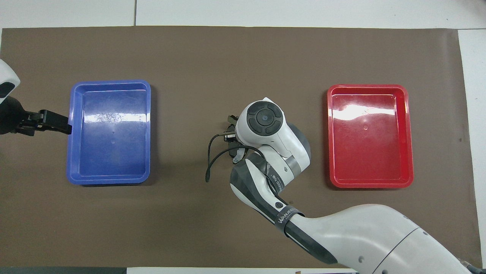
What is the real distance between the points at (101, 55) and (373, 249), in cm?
95.5
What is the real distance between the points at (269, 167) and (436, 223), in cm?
68.4
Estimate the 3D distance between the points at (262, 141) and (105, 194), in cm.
61.9
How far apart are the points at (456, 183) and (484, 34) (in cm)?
52.9
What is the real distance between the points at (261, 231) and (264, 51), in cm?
59.4
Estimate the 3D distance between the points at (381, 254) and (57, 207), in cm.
92.2
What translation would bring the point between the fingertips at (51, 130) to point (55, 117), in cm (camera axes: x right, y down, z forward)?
6.5, -2.5, -7.8
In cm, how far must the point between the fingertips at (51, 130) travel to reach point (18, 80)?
19.7
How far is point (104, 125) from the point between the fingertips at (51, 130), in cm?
26.4
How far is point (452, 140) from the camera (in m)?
0.852
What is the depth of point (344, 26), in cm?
90.4
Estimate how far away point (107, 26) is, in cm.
90.8
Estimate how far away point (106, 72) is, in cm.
88.4
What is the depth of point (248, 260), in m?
0.813
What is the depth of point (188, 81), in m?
0.883
